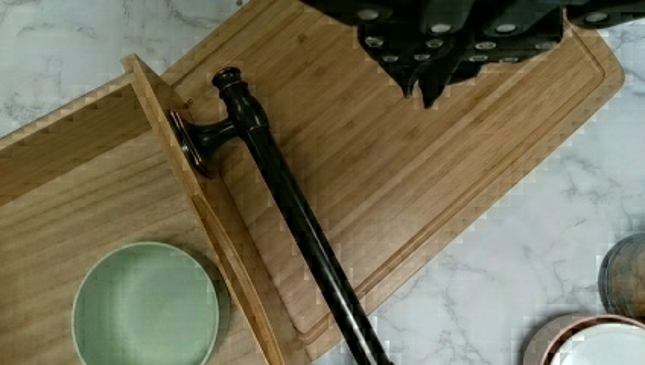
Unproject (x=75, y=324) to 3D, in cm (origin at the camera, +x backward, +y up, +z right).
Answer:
(-36.2, -11.3, -19.6)

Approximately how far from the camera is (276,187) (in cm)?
35.9

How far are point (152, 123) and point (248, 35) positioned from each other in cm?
15.8

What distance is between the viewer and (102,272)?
0.38 m

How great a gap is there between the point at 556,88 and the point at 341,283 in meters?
0.27

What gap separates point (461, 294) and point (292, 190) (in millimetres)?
187

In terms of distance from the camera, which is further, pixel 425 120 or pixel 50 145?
pixel 425 120

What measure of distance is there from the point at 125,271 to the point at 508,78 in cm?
38.1

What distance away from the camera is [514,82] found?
0.44 meters

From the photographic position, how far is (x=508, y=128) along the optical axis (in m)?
0.43

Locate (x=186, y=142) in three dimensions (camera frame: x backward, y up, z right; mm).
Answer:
(-354, 27, -108)

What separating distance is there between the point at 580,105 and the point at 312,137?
0.25m

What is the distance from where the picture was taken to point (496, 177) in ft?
1.40

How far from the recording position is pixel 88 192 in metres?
0.43

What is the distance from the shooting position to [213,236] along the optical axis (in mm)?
333

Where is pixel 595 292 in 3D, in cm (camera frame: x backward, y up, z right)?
(-42.0, -10.3, 23.7)

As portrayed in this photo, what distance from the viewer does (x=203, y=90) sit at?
1.478 ft

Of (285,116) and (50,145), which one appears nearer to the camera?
(50,145)

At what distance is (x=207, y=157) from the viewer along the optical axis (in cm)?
37.6
